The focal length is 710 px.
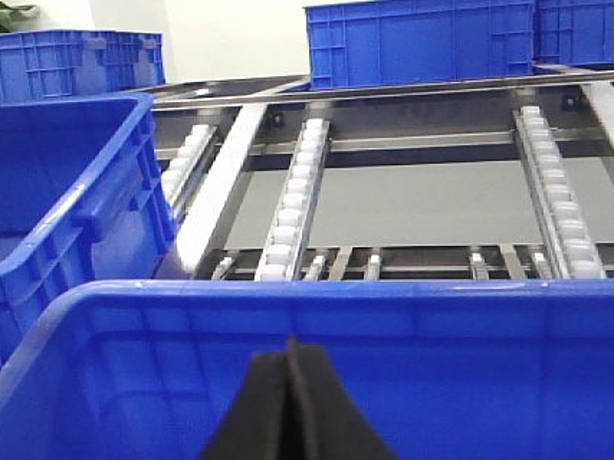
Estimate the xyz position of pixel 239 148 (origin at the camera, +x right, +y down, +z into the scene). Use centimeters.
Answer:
(-9.1, -11.0, 94.9)

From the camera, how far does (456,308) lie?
398mm

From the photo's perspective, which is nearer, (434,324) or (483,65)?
(434,324)

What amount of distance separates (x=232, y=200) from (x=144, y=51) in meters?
1.25

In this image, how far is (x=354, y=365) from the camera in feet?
1.41

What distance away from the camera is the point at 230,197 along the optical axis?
2.783 ft

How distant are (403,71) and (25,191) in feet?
2.81

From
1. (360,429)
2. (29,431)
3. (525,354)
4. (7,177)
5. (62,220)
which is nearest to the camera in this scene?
(360,429)

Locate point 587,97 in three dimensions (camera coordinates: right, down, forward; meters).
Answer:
(0.383, -0.182, 0.989)

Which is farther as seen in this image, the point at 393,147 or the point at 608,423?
the point at 393,147

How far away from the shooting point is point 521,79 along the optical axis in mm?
1068

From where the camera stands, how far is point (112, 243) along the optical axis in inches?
24.35

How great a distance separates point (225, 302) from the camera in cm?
41.7

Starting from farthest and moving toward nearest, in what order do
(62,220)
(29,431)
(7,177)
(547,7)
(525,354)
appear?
1. (547,7)
2. (7,177)
3. (62,220)
4. (525,354)
5. (29,431)

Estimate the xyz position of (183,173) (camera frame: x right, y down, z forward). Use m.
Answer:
(-0.168, -0.077, 0.954)

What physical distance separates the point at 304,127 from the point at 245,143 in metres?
0.13

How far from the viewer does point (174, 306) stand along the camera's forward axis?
0.42m

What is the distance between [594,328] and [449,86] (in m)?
0.72

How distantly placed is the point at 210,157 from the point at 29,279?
583 millimetres

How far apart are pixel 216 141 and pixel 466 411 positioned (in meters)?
0.72

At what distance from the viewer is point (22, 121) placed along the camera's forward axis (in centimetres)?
74.6

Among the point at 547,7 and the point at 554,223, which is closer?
the point at 554,223

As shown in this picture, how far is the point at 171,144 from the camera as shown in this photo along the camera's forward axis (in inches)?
43.55
